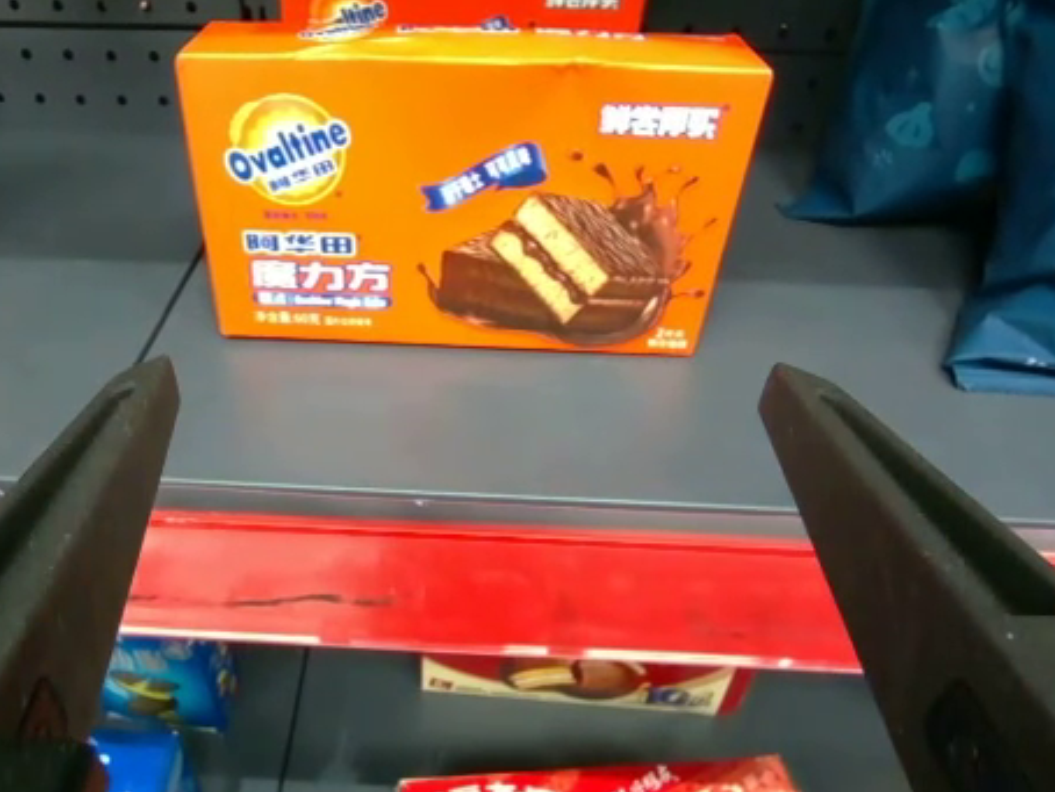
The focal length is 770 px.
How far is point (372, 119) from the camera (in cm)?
22.0
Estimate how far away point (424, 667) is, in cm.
59.8
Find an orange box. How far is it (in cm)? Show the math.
Pixel: (468, 184)
Edge pixels: (193, 175), (737, 197)
Span in pixels = sqrt((737 - 193)**2 + (197 - 175)**2) = 544 px
Actual span ~ 16.6 cm
Distance from the camera = focal length * actual span / span in pixels = 770 * 16.6 / 544 = 23.5 cm
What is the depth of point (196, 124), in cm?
22.4
